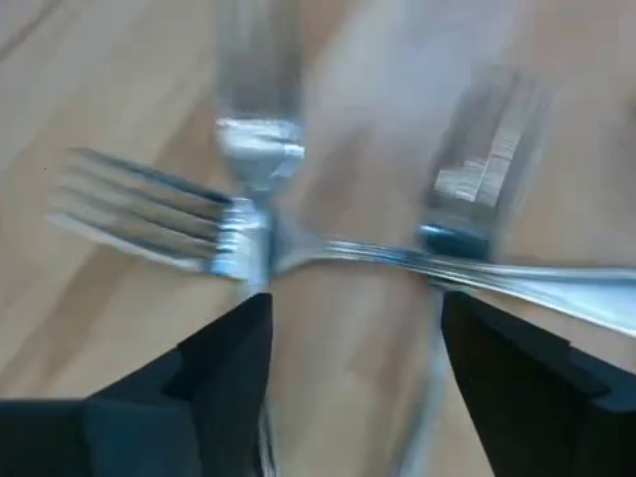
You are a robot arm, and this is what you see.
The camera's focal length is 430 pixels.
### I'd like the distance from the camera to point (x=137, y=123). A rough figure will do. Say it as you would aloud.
Sixteen centimetres.

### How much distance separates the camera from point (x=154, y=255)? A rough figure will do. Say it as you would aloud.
Fourteen centimetres.

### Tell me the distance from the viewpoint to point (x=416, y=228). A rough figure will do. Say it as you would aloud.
Fifteen centimetres.

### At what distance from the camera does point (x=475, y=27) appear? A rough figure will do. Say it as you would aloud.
Seventeen centimetres.

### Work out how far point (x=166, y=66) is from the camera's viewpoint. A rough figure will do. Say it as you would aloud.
Seventeen centimetres.

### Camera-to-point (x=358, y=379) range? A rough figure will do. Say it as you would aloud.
Thirteen centimetres.

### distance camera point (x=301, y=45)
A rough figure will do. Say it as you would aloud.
Seventeen centimetres.

